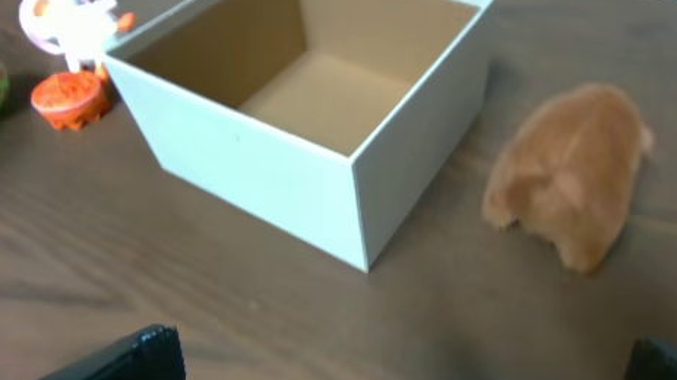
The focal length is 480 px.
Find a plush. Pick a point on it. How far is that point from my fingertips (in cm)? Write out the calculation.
Where the fingertips would meet: pixel (399, 369), depth: about 9.5 cm
Plush: pixel (562, 177), depth: about 26.4 cm
Forward = object depth - fingertip depth = 26.4 - 9.5 = 16.9 cm
Right of the fingertips: about 9.0 cm
Down from the fingertips: about -4.5 cm
Straight-line distance = sqrt(forward^2 + right^2 + down^2) = sqrt(16.9^2 + 9.0^2 + (-4.5)^2) = 19.7 cm
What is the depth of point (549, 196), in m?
0.27
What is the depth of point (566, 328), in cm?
27.6
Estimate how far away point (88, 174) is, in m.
0.36
